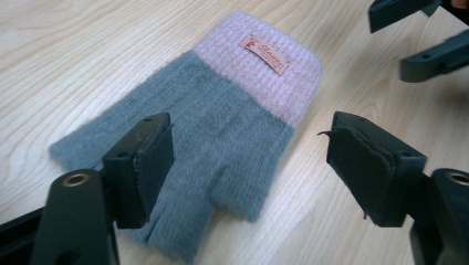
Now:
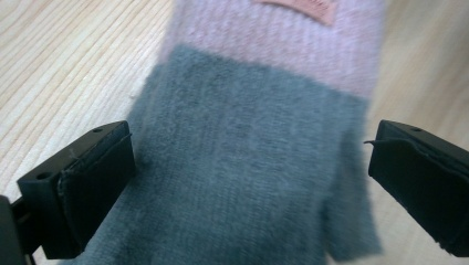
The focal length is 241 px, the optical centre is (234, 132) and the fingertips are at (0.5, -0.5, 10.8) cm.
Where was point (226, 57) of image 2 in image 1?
[211, 68]
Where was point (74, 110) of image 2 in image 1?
[114, 83]
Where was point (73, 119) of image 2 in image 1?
[113, 89]
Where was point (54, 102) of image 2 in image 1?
[100, 76]
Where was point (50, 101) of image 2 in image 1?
[97, 75]
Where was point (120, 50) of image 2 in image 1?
[151, 51]
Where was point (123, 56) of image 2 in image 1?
[152, 56]
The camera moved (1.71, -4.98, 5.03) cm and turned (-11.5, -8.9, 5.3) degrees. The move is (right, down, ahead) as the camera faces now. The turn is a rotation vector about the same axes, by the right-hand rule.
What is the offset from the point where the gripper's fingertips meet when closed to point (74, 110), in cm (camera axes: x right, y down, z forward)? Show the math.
Same point in image 1: (114, 83)
Lens distortion: small
Corrected for the turn = (114, 83) rotated by (11.5, 8.9, -5.3) degrees = (146, 45)
Shift in x = 146 - 74 = 72 px
Pixels from centre = 146 - 234 = -88 px
Depth = (focal length * move right - pixels from centre * move ahead) / shift = (241 * 1.71 - (-88) * 5.03) / 72 = (412.11 - (-442.64)) / 72 = 854.75 / 72 = 11.9 cm
Right of the camera = (x - centre x) * depth / focal length = (74 - 234) * 11.9 / 241 = -7.9 cm
Down from the camera = (y - centre y) * depth / focal length = (110 - 132) * 11.9 / 241 = -1.1 cm
From the fingertips = (right, down, depth) - fingertips = (-7.9, -1.1, 11.9) - (0.5, -0.5, 10.8) = (-8.4, -0.6, 1.1) cm
If I closed now, would that point be between the fingertips? no
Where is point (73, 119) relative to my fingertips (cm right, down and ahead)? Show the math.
Same point in image 1: (113, 89)
Lens distortion: small
Corrected for the turn = (113, 89) rotated by (11.5, 8.9, -5.3) degrees = (146, 51)
Shift in x = 146 - 73 = 73 px
Pixels from centre = 146 - 234 = -88 px
Depth = (focal length * move right - pixels from centre * move ahead) / shift = (241 * 1.71 - (-88) * 5.03) / 73 = (412.11 - (-442.64)) / 73 = 854.75 / 73 = 11.7 cm
Right of the camera = (x - centre x) * depth / focal length = (73 - 234) * 11.7 / 241 = -7.8 cm
Down from the camera = (y - centre y) * depth / focal length = (119 - 132) * 11.7 / 241 = -0.6 cm
From the fingertips = (right, down, depth) - fingertips = (-7.8, -0.6, 11.7) - (0.5, -0.5, 10.8) = (-8.3, -0.1, 0.9) cm
If I closed now, would that point be between the fingertips? no
